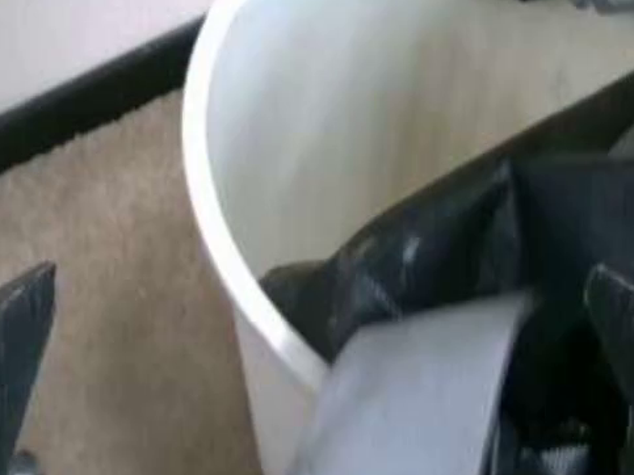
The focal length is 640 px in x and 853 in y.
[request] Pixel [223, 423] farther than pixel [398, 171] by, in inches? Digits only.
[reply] 2.9
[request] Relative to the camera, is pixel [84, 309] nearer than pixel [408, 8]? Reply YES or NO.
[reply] NO
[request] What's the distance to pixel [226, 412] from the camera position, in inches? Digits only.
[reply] 20.5
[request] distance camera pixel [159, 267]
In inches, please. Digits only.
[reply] 22.8
